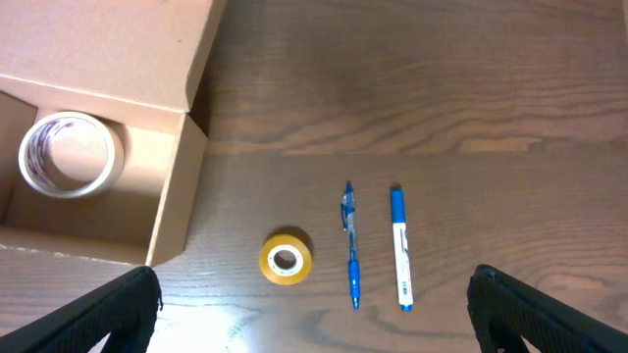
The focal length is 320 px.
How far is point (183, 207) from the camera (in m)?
0.310
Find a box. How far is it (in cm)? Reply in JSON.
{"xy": [103, 59], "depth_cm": 27.5}
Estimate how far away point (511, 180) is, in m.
0.409
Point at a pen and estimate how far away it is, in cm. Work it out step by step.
Pixel: (397, 207)
Edge pixels: (395, 188), (407, 311)
Size in pixels = sqrt((407 - 395)^2 + (311 - 188)^2) = 124 px
Physical size ≈ 14.2 cm
Distance from the camera = focal length * physical size / size in pixels = 320 * 14.2 / 124 = 36.6 cm
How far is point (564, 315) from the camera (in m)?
0.064
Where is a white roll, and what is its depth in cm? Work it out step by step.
Pixel: (66, 123)
Edge pixels: (71, 112), (71, 198)
Size in pixels = 198 - 112 = 86 px
Physical size ≈ 9.0 cm
Distance from the camera = focal length * physical size / size in pixels = 320 * 9.0 / 86 = 33.5 cm
